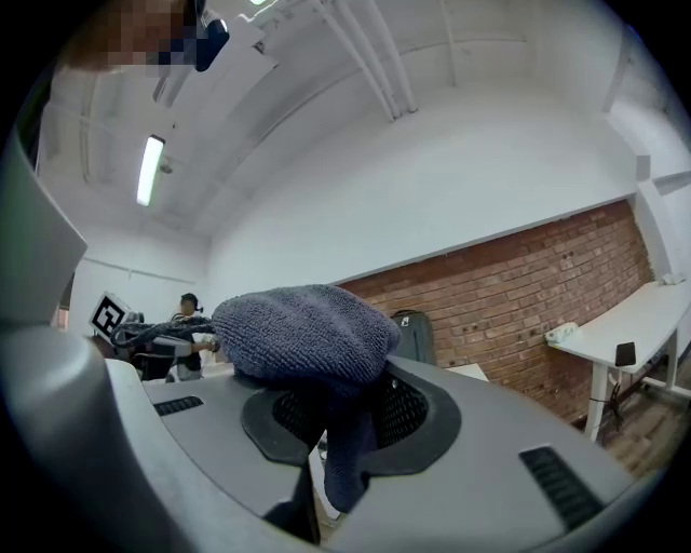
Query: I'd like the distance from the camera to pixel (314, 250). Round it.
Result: 122 cm.
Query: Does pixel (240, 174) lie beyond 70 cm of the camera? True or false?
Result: True.
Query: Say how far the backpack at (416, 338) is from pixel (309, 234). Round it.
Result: 107 cm.
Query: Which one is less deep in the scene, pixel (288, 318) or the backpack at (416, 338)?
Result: Pixel (288, 318).
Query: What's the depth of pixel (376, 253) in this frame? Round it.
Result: 98 cm.
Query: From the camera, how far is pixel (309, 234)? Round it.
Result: 128 cm.
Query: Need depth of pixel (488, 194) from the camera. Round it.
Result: 71 cm.
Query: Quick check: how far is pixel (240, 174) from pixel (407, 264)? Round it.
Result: 237 cm.
